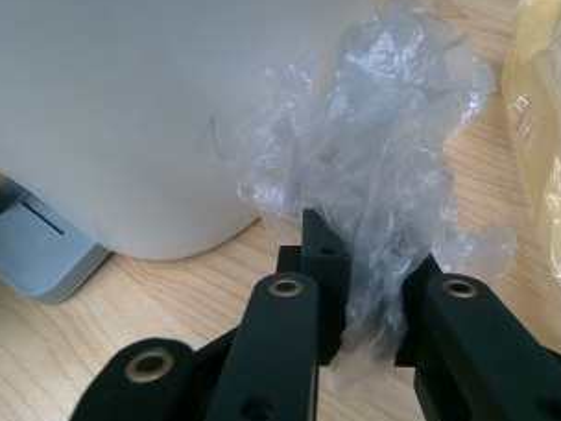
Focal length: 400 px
Query: Estimate, in the real 3D scene, the distance from point column 10, row 377 to the bin wall located at column 113, row 102. Use centimeters.
Result: 12.5 centimeters
Query: Find the distance between point column 10, row 377 and the camera. Use centimeters.
Result: 16.2 centimeters
Query: depth from camera for the bin wall located at column 113, row 102
Use centimeters.
Result: 10.2 centimeters
Query: Point column 117, row 78 — depth in centimeters?
Result: 9.8 centimeters
Query: Has point column 257, row 259 got more than 10 centimeters of space between it and the camera? (Y/N)
Result: Y
Query: Camera-to-point column 26, row 39 range in centimeters?
Result: 8.4 centimeters
